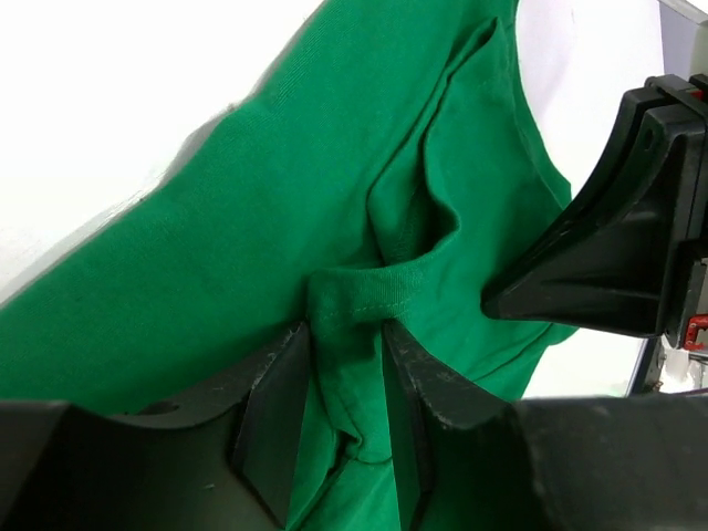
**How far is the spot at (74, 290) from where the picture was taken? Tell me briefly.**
I'd say 9.8 cm.

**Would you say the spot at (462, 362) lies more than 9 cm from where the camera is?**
yes

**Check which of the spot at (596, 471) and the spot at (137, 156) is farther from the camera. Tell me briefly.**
My answer is the spot at (137, 156).

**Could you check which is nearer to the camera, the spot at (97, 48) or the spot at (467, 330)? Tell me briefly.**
The spot at (97, 48) is the nearer one.

